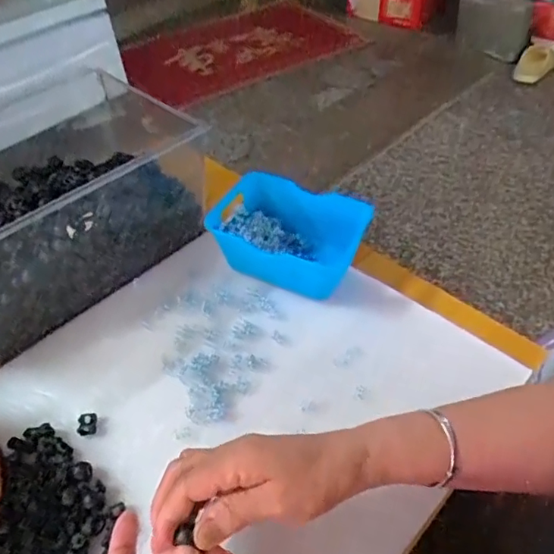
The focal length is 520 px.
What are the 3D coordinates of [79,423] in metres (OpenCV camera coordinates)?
(-0.170, 0.126, 0.454)

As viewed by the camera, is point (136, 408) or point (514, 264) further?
point (514, 264)

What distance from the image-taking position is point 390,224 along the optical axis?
134.6 centimetres

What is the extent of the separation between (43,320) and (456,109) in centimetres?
137.5

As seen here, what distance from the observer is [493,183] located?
140.4 cm

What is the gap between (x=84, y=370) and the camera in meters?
0.498

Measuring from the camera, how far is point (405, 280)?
0.576 metres

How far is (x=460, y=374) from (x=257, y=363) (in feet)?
0.617

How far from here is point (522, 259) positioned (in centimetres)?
123.7

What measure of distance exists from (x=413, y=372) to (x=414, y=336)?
3.7cm

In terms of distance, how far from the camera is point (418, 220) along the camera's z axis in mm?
1353

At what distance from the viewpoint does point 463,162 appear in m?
1.435

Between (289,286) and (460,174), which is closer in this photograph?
(289,286)

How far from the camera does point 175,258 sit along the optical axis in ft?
1.954

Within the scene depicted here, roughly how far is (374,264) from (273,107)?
1037 mm

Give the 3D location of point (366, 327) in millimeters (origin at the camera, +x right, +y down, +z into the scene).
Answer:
(90, 51, 518)

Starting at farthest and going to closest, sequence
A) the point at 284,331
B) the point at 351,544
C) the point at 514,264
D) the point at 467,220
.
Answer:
the point at 467,220
the point at 514,264
the point at 284,331
the point at 351,544

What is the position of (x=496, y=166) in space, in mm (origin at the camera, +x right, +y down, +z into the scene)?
(601, -302, 1408)

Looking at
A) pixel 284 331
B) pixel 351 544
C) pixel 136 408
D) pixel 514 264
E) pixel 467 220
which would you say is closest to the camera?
pixel 351 544

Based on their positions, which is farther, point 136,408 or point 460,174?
point 460,174

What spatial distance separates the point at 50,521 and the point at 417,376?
32.4 centimetres

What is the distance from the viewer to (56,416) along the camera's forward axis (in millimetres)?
461

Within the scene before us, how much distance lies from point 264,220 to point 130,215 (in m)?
0.140
